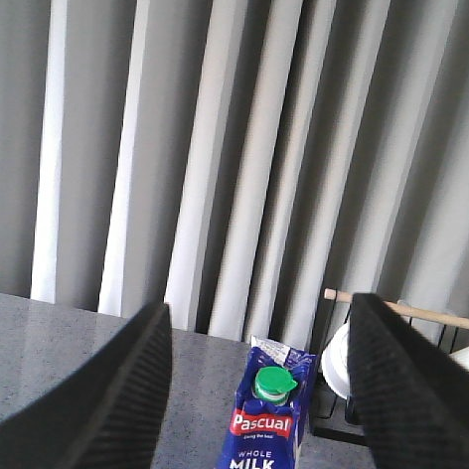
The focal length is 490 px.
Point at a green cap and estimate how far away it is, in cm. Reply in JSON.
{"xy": [274, 382], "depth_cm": 40.8}
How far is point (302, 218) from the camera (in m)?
0.810
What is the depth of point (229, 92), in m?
0.737
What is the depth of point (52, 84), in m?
0.734
